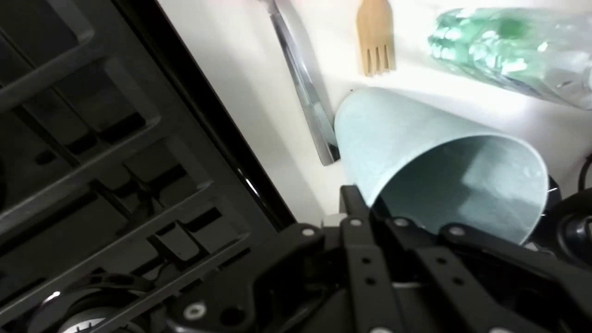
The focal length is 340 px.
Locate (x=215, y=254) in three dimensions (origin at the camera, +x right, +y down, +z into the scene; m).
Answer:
(-0.060, 0.063, 0.248)

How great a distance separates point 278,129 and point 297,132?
0.015m

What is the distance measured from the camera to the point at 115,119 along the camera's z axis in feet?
0.715

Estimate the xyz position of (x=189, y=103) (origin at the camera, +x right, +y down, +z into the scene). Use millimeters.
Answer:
(-72, -43, 227)

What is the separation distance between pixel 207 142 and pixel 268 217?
2.91 inches

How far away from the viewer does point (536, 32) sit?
0.185m

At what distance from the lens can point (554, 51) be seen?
0.582ft

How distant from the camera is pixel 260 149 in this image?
0.257 meters

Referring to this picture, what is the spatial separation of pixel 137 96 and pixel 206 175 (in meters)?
0.062

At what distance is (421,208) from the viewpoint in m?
0.233

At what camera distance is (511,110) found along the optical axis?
309mm

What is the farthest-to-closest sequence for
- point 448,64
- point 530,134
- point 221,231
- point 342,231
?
point 530,134
point 221,231
point 448,64
point 342,231

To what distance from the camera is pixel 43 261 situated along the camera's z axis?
248 millimetres

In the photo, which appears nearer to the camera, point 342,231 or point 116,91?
point 342,231

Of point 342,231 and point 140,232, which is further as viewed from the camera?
point 140,232

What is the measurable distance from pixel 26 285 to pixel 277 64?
245 millimetres

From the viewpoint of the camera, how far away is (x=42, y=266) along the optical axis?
24.9 centimetres
